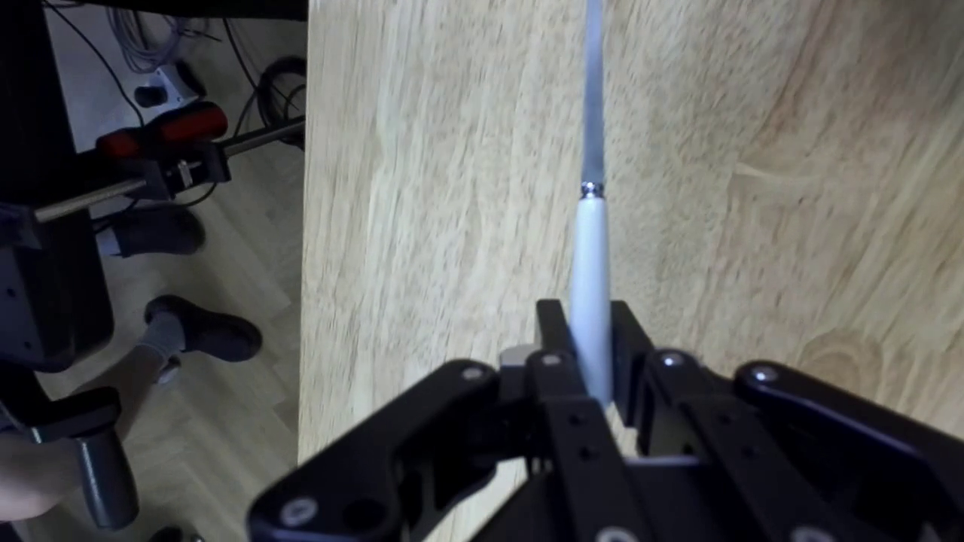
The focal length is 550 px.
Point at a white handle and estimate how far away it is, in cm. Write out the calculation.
Position in the image: (590, 330)
Edges: (571, 303), (609, 302)
Apparent size = sqrt((609 - 571)^2 + (303 - 302)^2) = 38 px
Physical size ≈ 1.1 cm
Depth = focal length * physical size / apparent size = 550 * 1.1 / 38 = 15.9 cm
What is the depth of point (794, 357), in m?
0.24
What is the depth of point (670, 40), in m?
0.20
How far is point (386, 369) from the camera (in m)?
0.31
